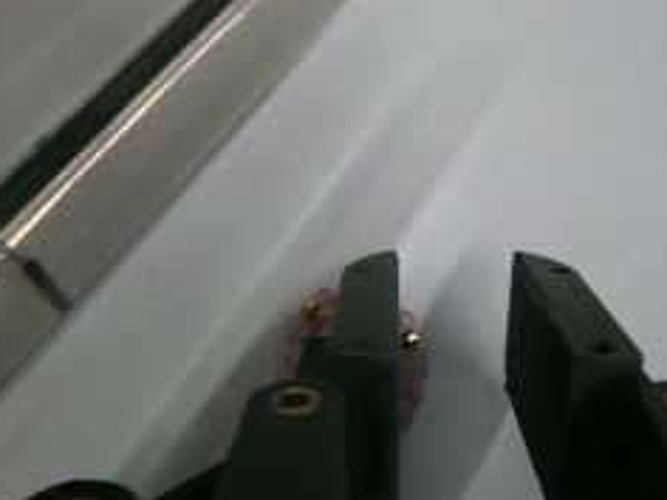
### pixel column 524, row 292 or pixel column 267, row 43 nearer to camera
pixel column 524, row 292

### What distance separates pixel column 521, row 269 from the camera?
~9.0cm

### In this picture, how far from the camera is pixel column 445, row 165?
~13.0cm

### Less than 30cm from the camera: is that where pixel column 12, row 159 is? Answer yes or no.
yes

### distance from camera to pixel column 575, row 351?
~6.7cm

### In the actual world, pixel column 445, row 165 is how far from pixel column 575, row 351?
~7.0cm

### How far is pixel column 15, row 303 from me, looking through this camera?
~11.2cm

